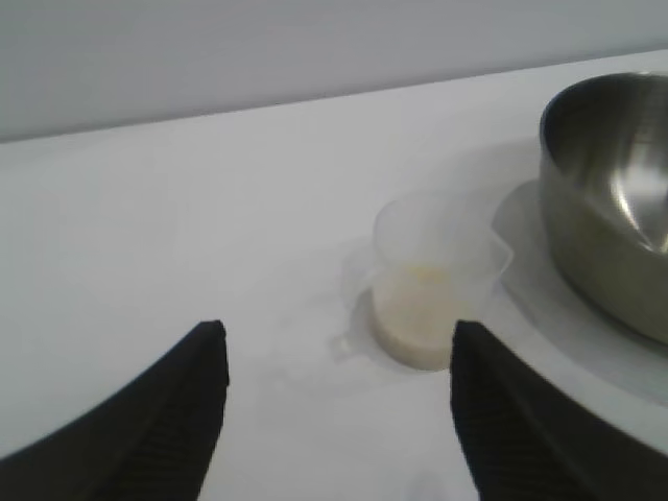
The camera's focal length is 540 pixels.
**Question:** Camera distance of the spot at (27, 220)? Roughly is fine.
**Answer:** Close to 39 centimetres.

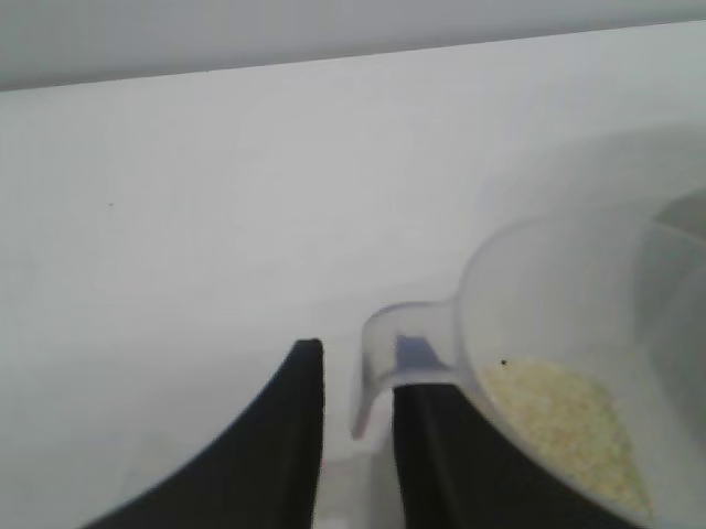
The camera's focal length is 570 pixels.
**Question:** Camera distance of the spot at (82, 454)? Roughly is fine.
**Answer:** Close to 17 centimetres.

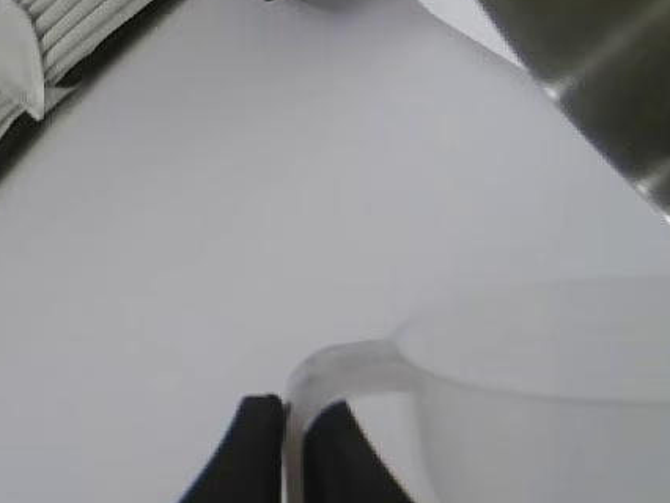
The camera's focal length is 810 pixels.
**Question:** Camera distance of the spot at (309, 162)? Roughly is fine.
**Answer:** Close to 77 centimetres.

